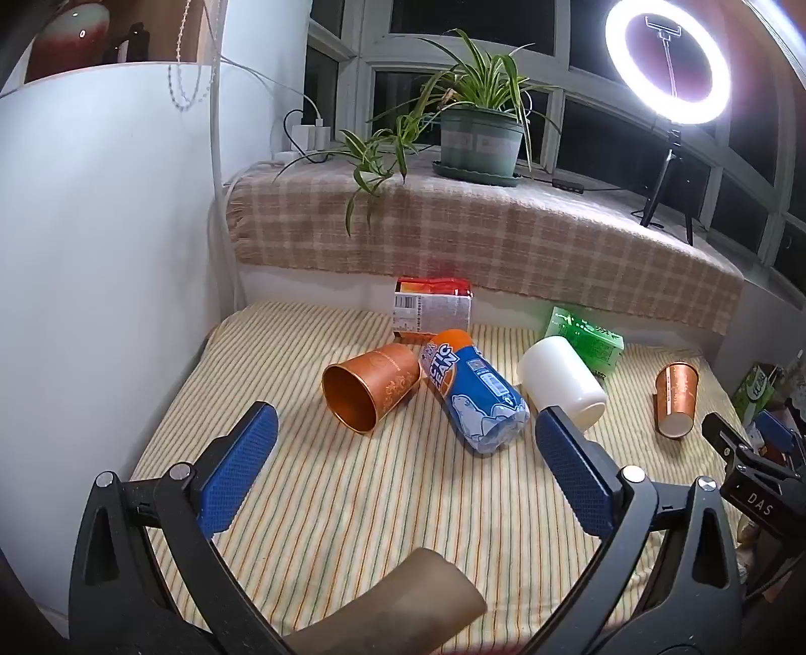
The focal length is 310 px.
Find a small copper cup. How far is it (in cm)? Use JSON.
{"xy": [393, 376], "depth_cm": 29.1}
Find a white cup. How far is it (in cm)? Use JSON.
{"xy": [552, 374], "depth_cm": 29.1}
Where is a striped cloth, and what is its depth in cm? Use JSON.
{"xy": [337, 508], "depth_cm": 22.5}
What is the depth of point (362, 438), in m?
0.287
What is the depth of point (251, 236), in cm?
42.1
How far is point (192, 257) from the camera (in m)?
0.369
